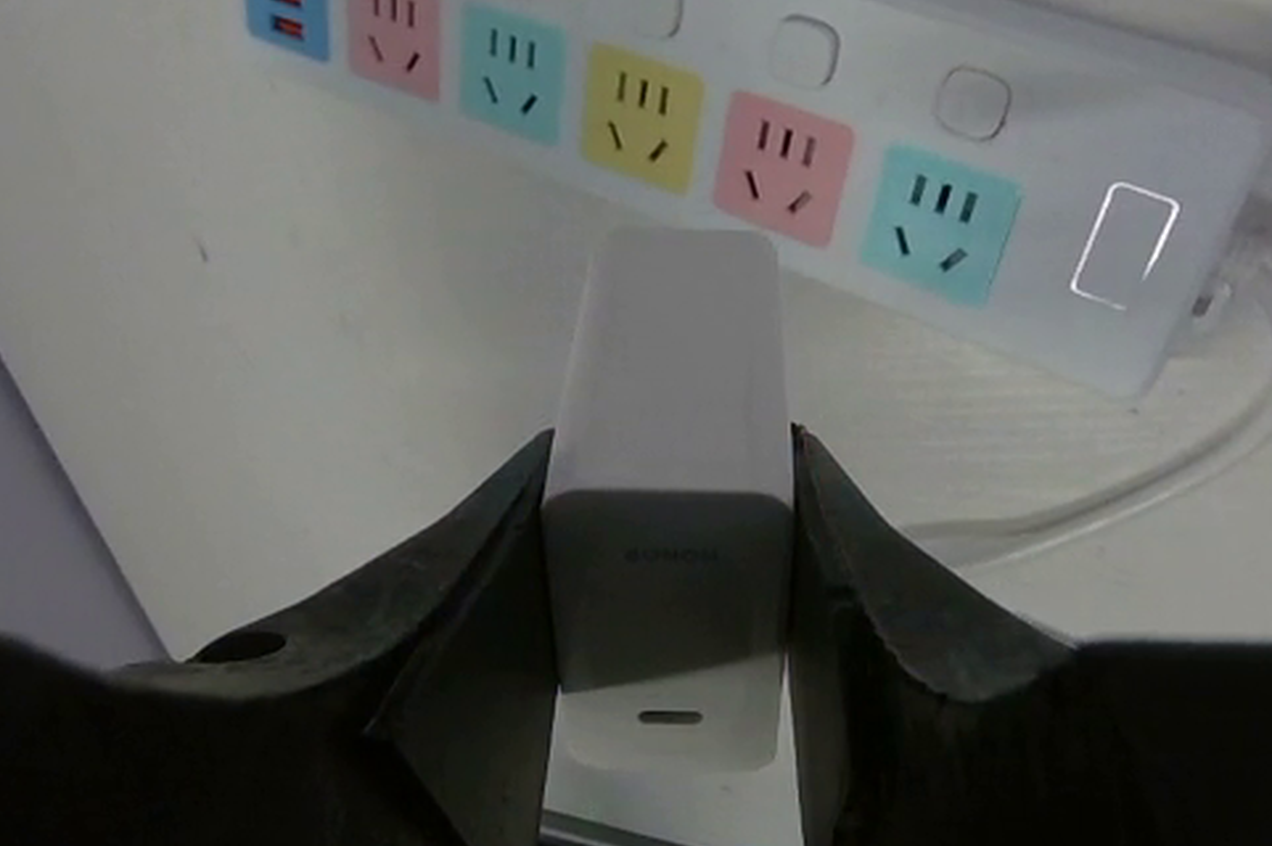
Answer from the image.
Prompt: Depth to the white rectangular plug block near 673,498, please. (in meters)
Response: 0.114 m.

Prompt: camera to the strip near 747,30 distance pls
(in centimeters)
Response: 25.0 cm.

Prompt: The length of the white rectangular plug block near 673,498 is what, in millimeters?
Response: 78 mm.

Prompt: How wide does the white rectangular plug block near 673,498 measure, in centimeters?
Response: 2.7 cm.

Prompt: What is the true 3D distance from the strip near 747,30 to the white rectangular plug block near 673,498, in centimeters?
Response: 16.4 cm.

